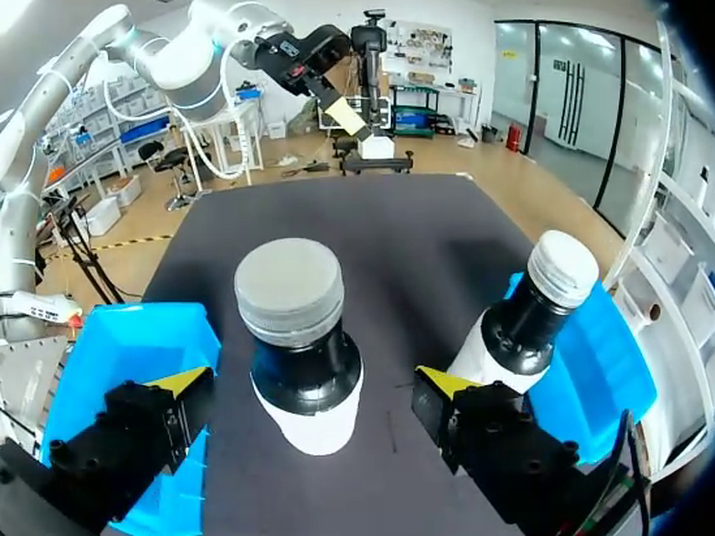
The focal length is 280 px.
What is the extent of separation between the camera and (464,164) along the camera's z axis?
9.006ft

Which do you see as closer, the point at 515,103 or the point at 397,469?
the point at 397,469

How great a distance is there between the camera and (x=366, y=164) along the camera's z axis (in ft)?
7.520

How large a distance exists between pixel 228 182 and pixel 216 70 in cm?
237.3

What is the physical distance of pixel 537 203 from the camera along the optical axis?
2218 mm

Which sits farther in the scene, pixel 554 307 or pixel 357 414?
pixel 357 414

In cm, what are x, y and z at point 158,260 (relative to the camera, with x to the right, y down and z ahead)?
(-133.6, -5.9, 151.0)

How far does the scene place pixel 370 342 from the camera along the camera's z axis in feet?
0.985

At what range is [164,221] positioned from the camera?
1.861 meters

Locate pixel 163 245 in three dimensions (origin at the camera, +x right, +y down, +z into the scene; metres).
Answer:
(-1.391, -0.178, 1.632)

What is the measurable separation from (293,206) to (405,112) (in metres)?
3.566

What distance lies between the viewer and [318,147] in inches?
117.79

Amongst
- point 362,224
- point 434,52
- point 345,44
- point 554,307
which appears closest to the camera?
point 554,307

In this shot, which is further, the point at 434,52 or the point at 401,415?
the point at 434,52

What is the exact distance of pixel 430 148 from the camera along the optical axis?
10.028ft

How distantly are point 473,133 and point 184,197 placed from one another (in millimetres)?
3704

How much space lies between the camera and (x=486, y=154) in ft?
10.126

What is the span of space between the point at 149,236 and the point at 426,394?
2337 mm

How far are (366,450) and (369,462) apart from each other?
12mm

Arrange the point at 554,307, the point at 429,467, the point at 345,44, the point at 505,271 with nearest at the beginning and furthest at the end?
the point at 554,307 → the point at 429,467 → the point at 345,44 → the point at 505,271

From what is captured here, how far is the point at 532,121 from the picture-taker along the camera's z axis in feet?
9.601

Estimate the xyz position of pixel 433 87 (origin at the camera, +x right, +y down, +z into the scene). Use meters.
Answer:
(1.171, -2.604, 3.276)

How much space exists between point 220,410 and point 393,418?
170mm
